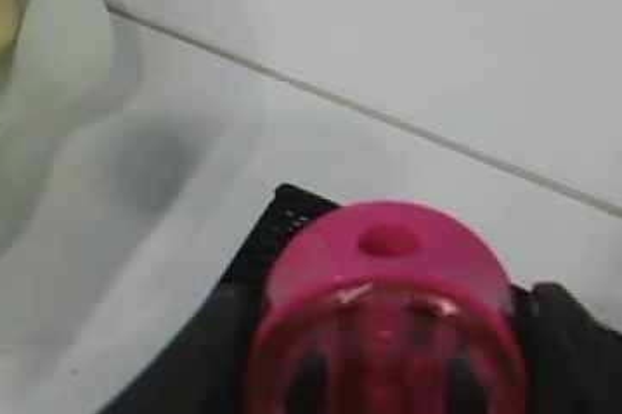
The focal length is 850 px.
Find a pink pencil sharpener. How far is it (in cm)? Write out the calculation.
Position in the image: (387, 355)
Endpoints: (252, 349), (522, 355)
Apparent span = √((522 - 252)² + (355 - 349)²) = 270 px
Physical span ≈ 3.2 cm
Distance = focal length · physical span / apparent span = 850 · 3.2 / 270 = 10.1 cm
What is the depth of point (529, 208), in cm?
28.6
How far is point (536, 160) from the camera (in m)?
0.299
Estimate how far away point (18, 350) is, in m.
0.243
